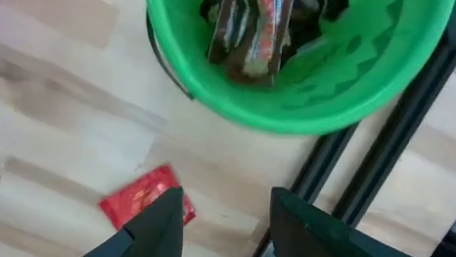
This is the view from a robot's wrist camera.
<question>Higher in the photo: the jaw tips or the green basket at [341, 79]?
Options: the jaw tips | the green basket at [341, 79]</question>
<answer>the green basket at [341, 79]</answer>
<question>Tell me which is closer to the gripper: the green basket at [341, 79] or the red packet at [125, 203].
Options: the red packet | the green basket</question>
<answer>the green basket</answer>
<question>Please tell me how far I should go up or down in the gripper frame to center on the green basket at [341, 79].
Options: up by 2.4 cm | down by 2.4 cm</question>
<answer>up by 2.4 cm</answer>
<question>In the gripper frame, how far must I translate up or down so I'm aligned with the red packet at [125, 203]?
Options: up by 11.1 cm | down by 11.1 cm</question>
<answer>down by 11.1 cm</answer>
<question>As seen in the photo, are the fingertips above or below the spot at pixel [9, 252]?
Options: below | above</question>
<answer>above</answer>
